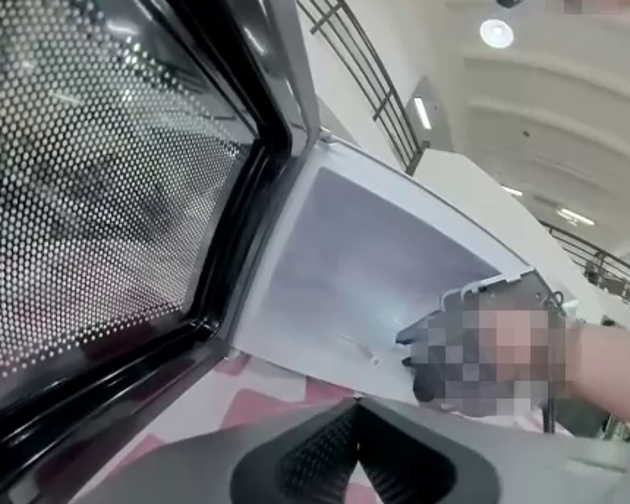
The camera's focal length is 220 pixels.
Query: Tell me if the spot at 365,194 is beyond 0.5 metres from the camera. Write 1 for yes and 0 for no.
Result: 0
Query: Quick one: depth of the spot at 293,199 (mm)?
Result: ~214 millimetres.
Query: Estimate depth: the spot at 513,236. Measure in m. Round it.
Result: ~2.26 metres.
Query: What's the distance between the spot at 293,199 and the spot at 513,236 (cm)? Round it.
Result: ~334 centimetres.
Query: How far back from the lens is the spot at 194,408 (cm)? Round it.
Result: ~17 centimetres.
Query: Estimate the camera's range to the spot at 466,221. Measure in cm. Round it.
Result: ~21 centimetres.
